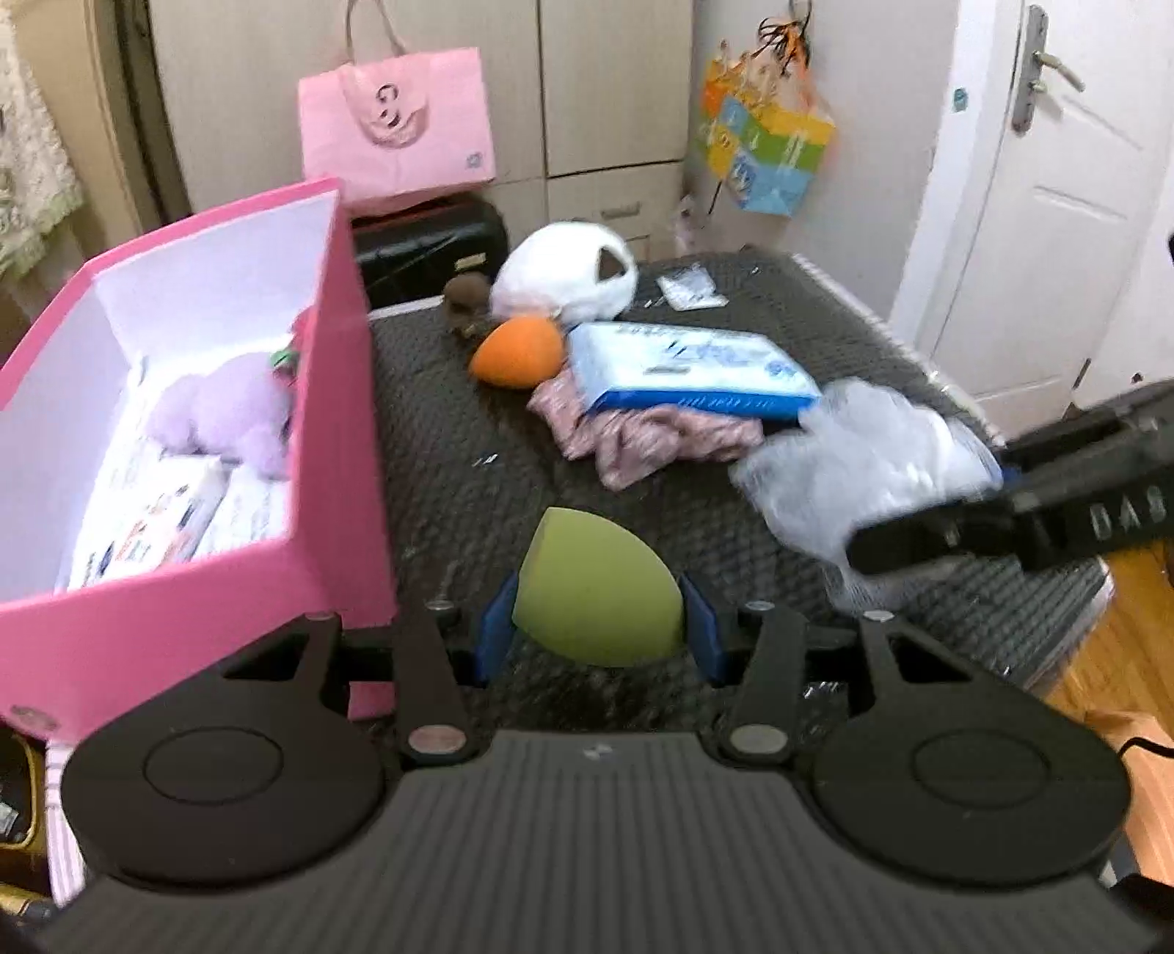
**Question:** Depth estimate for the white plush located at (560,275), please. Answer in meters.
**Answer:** 0.290 meters

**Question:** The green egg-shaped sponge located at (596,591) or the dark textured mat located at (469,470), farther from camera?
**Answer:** The dark textured mat

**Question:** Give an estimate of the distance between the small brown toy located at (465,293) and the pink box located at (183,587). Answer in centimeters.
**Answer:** 26.6 centimeters

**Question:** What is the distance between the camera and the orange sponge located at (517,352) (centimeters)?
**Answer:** 28.2 centimeters

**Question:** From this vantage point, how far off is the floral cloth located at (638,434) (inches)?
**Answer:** 9.2 inches

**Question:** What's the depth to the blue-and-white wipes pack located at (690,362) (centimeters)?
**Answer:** 26.0 centimeters

